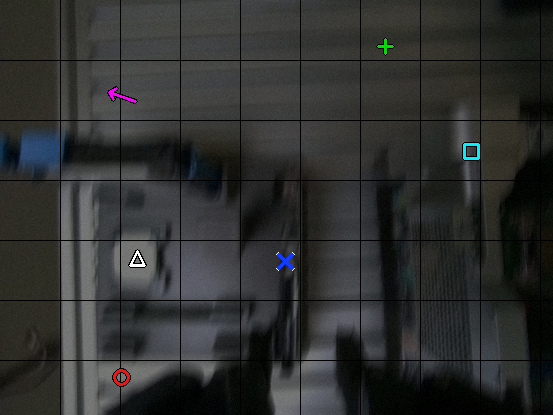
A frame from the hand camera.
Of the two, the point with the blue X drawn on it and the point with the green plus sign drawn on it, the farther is the point with the green plus sign drawn on it.
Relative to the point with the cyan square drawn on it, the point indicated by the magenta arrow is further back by 7.0 inches.
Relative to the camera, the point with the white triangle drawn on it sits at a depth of 13.2 inches.
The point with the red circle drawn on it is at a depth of 13.8 inches.
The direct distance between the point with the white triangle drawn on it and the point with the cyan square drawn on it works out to 11.7 inches.
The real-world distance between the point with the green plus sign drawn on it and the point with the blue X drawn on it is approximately 10.2 inches.
